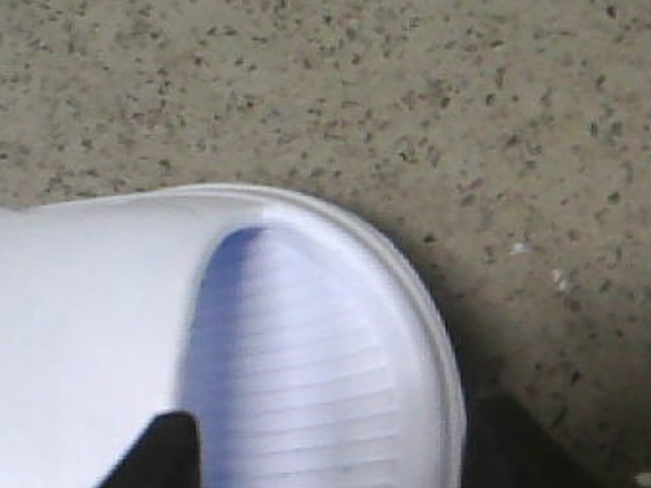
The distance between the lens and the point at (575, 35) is eight inches.
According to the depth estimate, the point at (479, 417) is four inches from the camera.
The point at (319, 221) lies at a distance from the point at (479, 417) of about four inches.
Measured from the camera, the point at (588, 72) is eight inches away.
